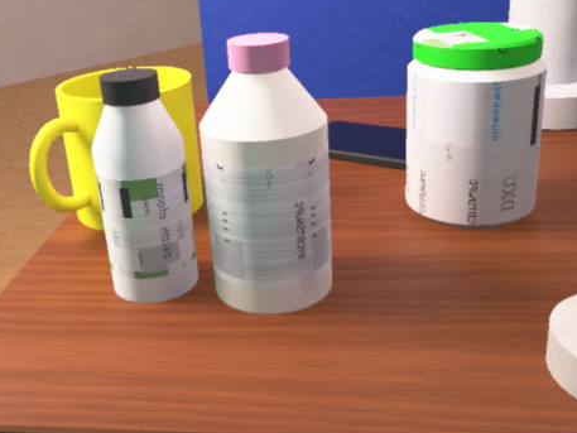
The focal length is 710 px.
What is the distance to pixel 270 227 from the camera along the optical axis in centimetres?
35.1

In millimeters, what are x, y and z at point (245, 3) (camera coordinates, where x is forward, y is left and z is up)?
(982, 60, 298)

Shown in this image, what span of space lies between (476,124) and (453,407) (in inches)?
7.05

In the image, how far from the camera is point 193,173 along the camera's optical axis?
19.18 inches

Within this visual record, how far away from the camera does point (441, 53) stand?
1.351ft

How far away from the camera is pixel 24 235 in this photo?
1.951 meters

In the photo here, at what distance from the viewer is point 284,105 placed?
33.8cm

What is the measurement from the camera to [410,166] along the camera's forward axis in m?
0.460

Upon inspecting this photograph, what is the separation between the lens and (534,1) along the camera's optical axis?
1.951 feet

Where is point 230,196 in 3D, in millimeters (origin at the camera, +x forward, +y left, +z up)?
(349, 29, 10)

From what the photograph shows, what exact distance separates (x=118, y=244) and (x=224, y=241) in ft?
0.194

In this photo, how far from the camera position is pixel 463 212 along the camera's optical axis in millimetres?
440

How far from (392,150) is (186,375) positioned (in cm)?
29.7

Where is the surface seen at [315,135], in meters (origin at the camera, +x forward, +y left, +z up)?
(0.344, -0.013, 0.039)

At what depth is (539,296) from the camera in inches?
14.83
